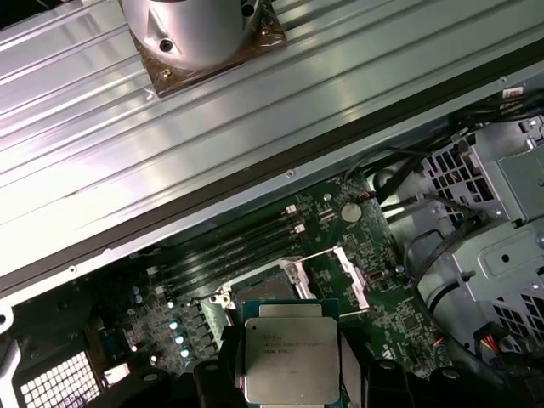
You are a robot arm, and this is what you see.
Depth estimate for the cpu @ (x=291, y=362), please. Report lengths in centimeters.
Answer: Depth: 14.8 centimeters.
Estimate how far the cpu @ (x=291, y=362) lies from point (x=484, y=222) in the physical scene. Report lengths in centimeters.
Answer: approx 21.6 centimeters
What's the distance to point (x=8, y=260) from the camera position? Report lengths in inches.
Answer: Roughly 14.6 inches.
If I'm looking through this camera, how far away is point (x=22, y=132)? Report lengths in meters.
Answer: It's roughly 0.382 meters from the lens.
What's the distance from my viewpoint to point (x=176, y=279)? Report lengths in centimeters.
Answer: I'd estimate 33.5 centimeters.
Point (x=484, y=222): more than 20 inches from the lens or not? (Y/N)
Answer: N
